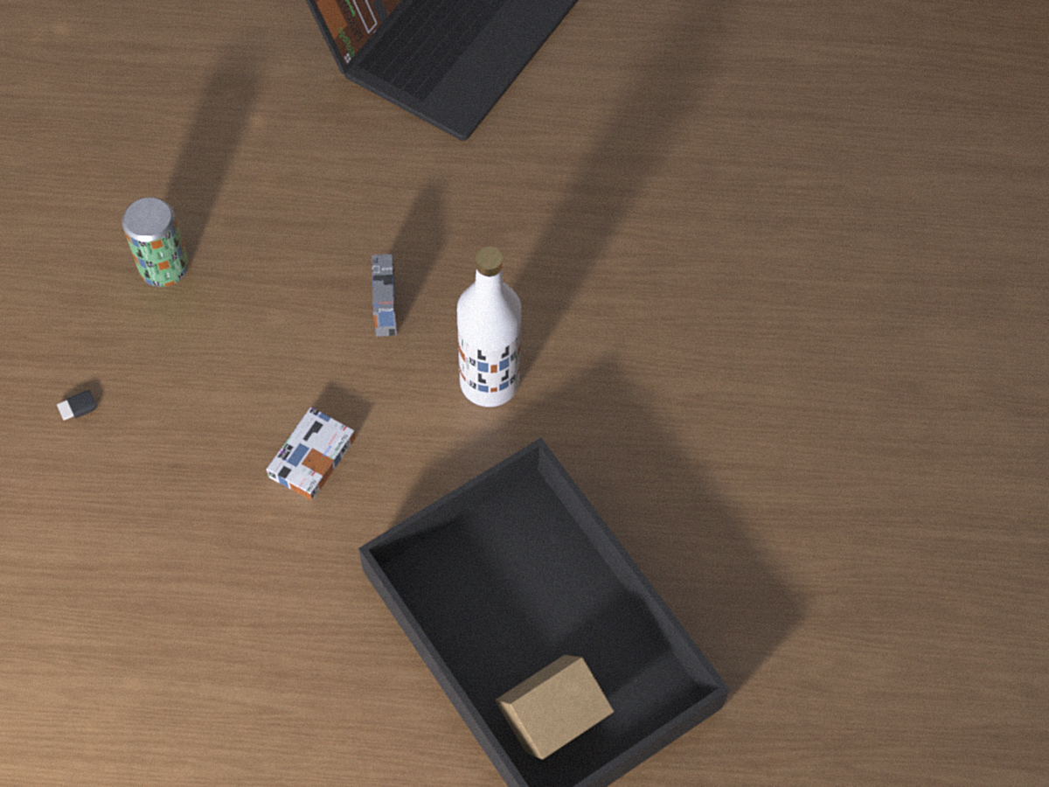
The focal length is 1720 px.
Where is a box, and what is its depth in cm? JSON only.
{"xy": [311, 454], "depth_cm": 212.5}
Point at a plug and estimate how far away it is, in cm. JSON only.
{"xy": [78, 405], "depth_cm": 216.3}
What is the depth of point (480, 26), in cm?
244.4
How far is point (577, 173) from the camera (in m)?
2.349
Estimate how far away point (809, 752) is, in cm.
199.1
